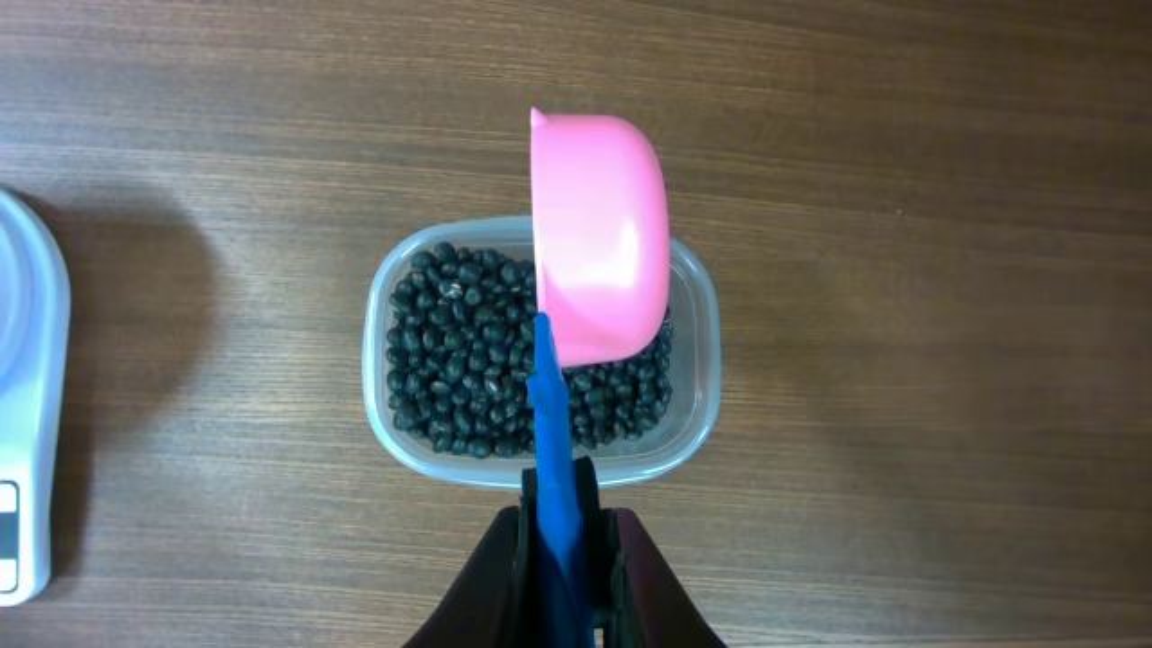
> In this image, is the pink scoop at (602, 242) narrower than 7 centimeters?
Yes.
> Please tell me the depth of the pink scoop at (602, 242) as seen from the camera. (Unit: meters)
Approx. 0.136 meters.
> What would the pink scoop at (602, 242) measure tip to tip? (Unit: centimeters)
Approx. 6.2 centimeters.
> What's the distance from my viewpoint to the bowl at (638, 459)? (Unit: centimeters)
Approx. 26.0 centimeters.
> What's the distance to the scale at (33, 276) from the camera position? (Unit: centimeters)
Approx. 29.4 centimeters.
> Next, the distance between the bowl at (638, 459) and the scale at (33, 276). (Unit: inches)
Approx. 12.5 inches.
